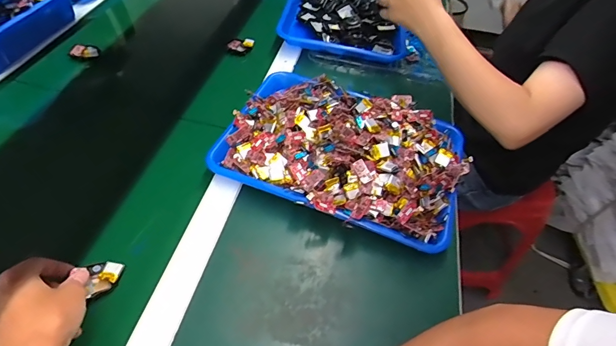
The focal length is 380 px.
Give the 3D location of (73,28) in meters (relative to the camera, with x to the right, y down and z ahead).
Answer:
(-0.456, -0.281, 0.744)

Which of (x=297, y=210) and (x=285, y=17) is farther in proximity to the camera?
(x=285, y=17)

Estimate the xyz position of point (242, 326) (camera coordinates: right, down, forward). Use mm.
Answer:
(-68, 160, 398)

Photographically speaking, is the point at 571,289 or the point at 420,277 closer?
the point at 420,277

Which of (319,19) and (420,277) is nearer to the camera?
(420,277)

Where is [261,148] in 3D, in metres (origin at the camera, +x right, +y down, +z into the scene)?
(-0.063, -0.034, 0.518)

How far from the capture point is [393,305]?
44.8 centimetres

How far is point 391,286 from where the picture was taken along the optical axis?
0.46 metres

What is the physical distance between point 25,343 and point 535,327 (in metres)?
0.41

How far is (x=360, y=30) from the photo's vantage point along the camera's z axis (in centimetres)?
73.9

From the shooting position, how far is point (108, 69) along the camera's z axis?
1.28 meters

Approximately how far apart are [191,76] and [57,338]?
1.25 meters

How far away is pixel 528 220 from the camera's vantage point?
0.96 metres

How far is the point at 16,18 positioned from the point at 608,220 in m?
1.41

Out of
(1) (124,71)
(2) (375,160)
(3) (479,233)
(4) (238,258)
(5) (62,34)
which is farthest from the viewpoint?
(1) (124,71)

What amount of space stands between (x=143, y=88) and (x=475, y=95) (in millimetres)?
1147

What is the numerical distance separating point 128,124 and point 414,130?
3.756 feet

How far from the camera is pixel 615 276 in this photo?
1010 mm

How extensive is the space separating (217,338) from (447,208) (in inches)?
12.43

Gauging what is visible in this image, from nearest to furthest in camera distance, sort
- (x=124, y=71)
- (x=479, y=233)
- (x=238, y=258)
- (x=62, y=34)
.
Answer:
(x=238, y=258)
(x=62, y=34)
(x=479, y=233)
(x=124, y=71)

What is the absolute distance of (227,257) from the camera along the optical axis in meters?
0.44

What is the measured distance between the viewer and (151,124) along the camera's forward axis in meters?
1.40

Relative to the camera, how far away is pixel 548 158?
760 mm
